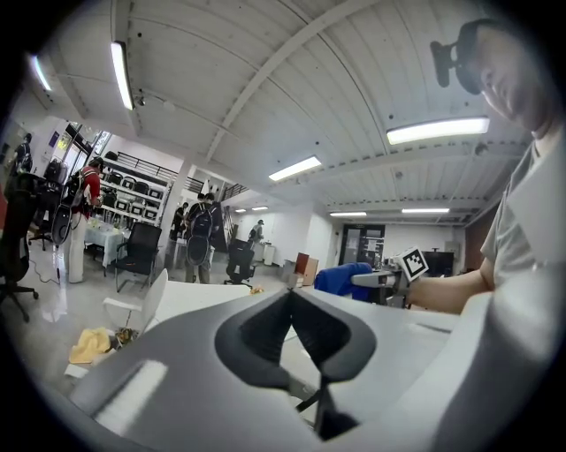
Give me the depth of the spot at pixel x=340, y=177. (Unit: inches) 112.0 in
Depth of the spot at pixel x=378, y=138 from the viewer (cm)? 150.0 cm
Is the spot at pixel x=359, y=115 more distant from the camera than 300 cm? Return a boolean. False
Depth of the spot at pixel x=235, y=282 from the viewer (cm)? 238.8 cm
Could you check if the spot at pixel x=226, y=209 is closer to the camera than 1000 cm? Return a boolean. True
